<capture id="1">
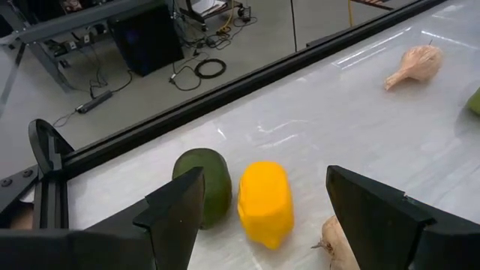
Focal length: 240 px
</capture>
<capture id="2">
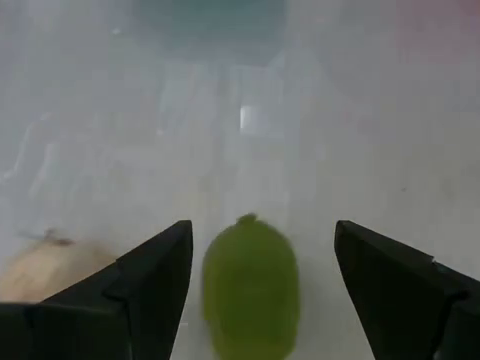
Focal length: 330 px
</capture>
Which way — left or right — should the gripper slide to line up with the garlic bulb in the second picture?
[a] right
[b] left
[b]

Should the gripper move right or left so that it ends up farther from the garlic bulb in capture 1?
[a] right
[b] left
[b]

